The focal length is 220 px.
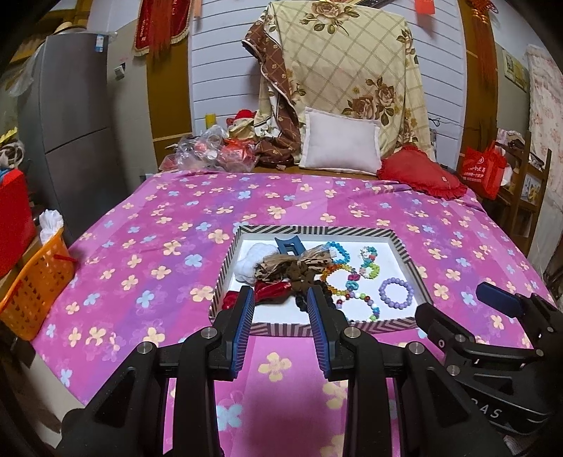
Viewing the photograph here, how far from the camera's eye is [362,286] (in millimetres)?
347

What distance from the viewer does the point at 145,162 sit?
1352 millimetres

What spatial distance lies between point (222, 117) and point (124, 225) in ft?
3.06

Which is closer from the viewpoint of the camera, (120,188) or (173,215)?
(173,215)

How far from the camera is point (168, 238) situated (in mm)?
465

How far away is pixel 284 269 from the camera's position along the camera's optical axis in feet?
1.12

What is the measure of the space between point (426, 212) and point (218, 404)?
2.361ft

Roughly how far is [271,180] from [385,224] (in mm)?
427

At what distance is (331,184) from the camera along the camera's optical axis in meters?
0.70

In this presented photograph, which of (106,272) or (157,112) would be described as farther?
(157,112)

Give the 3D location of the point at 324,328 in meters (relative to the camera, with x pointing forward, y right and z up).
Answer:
(0.084, 0.018, -0.039)

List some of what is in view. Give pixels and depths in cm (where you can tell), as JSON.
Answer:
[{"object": "white pillow", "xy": [340, 142], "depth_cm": 96.1}, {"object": "grey fridge", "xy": [76, 116]}, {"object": "bed", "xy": [176, 211], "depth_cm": 58.0}]

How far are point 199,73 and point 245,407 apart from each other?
1502 millimetres

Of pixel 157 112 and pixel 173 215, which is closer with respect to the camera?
pixel 173 215

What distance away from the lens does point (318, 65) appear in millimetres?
829

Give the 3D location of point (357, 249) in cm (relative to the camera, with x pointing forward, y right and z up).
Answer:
(42.7, 15.6, -2.8)

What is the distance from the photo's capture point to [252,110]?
1.10 meters

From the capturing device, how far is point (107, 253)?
16.27 inches
